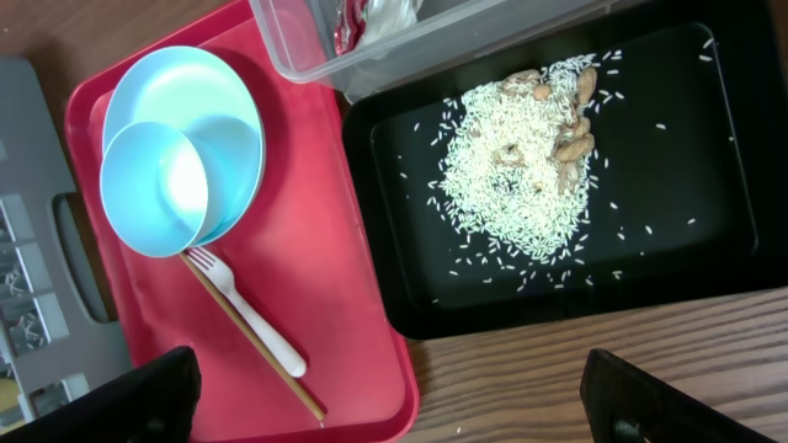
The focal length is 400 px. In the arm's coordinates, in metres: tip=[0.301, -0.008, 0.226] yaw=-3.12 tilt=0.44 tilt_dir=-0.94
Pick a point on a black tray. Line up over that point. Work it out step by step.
Black tray: at (394, 266)
Spot straight below the gripper: (467, 244)
Error right in the image ≈ -0.057 m
Error up in the image ≈ -0.020 m
Image right, in the arm's axes = (cos(yaw), sin(yaw)) = (cos(-3.12), sin(-3.12)) = (-1.000, -0.022)
Image up, in the arm's axes = (-sin(yaw), cos(yaw)) = (0.022, -1.000)
Move = error right × image right + error up × image up = -0.057 × (-1.000, -0.022) + (-0.020) × (0.022, -1.000) = (0.057, 0.021) m
Goal = tip + move = (0.301, -0.008) + (0.057, 0.021) = (0.358, 0.013) m
Length of the move = √(0.057² + 0.021²) = 0.061 m
Lined up before the move (within 0.02 m)? 0.061 ≥ 0.02, so no
